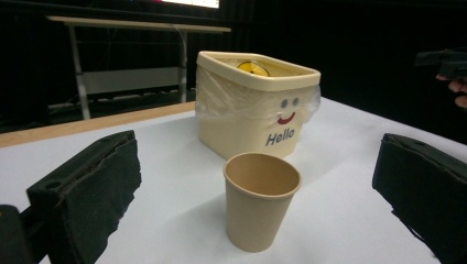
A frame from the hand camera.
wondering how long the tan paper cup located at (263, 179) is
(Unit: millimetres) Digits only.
98

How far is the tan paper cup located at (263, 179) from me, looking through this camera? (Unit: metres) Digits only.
0.271

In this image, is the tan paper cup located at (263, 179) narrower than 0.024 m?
no

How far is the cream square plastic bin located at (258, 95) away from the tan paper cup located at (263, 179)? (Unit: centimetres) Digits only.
11.0

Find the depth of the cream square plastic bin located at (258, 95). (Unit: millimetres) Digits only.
312

